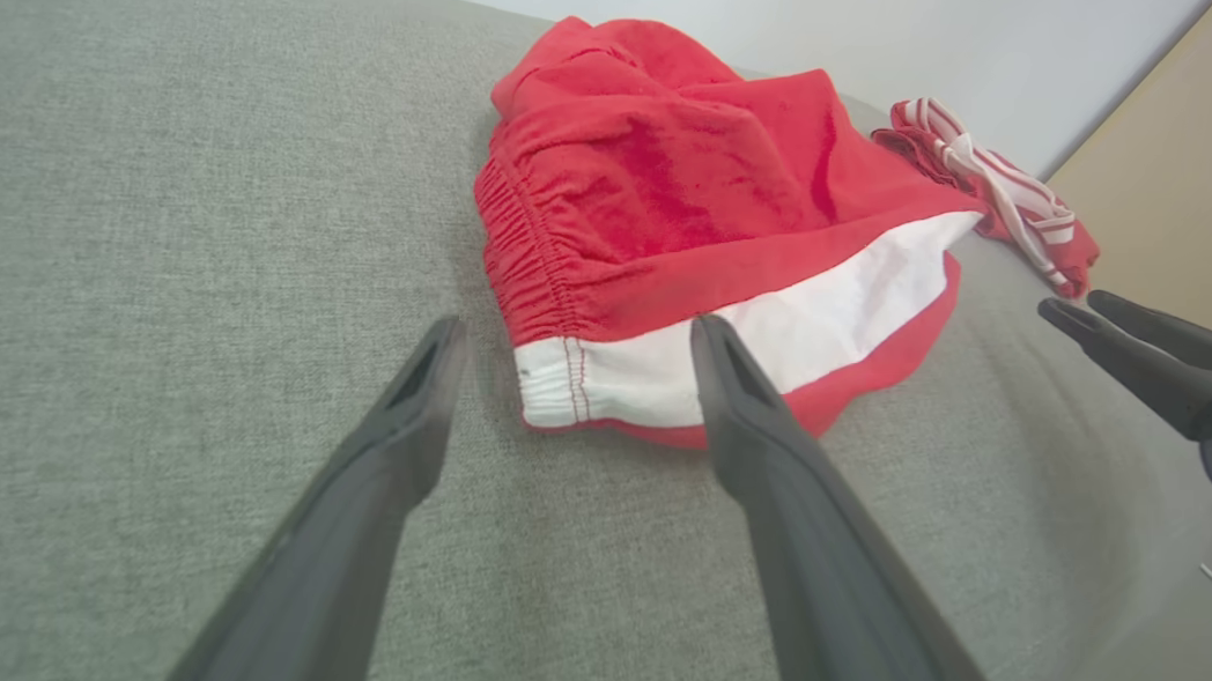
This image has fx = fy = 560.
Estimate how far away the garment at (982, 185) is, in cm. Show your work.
Real size: about 18.0 cm
Edges: (890, 112), (1087, 269)
Size in the image = sqrt((1087 - 890)^2 + (269 - 112)^2) = 252 px
Distance = focal length * real size / size in the image = 560 * 18.0 / 252 = 40.0 cm
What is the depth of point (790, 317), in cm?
19.3
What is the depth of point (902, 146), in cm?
43.8
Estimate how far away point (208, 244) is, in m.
0.159
